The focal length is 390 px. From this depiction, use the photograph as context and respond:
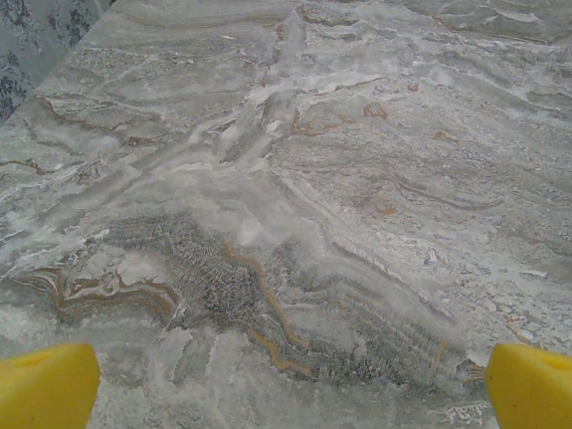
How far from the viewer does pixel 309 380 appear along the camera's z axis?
5.58 inches

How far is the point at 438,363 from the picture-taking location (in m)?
0.142

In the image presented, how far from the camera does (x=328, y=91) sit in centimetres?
24.8

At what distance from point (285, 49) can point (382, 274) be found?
0.190 m

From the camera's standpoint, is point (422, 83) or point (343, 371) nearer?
point (343, 371)

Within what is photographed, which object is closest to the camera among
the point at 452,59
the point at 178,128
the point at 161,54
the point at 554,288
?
the point at 554,288

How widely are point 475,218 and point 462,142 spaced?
52 millimetres

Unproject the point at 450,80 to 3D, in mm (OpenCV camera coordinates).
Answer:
(104, -85, 246)

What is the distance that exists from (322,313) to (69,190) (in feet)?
0.501

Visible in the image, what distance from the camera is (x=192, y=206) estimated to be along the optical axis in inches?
7.77

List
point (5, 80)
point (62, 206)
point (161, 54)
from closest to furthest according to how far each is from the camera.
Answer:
1. point (62, 206)
2. point (161, 54)
3. point (5, 80)

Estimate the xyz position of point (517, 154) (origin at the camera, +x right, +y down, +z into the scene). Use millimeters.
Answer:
(121, -31, 203)

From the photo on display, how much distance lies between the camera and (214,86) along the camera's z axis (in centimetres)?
26.0

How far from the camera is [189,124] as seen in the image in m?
0.237

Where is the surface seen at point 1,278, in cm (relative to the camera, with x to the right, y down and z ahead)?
(-13.2, 3.0, 17.9)

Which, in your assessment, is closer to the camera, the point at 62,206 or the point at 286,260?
the point at 286,260

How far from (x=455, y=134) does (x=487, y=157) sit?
0.022 meters

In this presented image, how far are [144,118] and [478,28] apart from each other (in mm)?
242

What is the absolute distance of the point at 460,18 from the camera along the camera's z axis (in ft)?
0.956

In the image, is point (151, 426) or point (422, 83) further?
point (422, 83)

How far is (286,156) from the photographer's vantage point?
214 millimetres

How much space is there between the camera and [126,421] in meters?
0.137

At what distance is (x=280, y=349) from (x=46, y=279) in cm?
11.3
